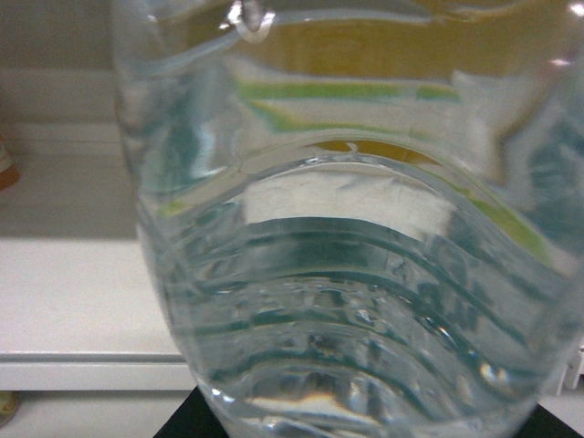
**Give me the direct distance from the white shelf at (73, 293) to the spot at pixel (75, 291). I need it in cm.**
0.2 centimetres.

**Determine whether the white shelf at (73, 293) is positioned farther from the camera than the spot at pixel (29, 359). Return a boolean.**
True

**distance from the spot at pixel (27, 342) to the spot at pixel (146, 381) (cm)?**
10.6 centimetres.

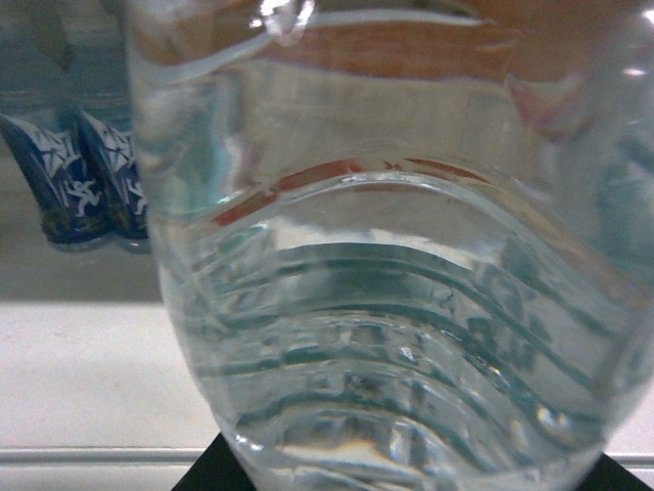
**Give me the direct distance from the spot at pixel (93, 446) to the spot at pixel (622, 471). I need it in cm.**
29.9 centimetres.

**Determine whether the spot at pixel (46, 381) is positioned farther from the camera than the spot at pixel (622, 471). Return a boolean.**
True

**distance from the spot at pixel (39, 395) to the spot at pixel (21, 78) (cm)?**
25.9 centimetres.

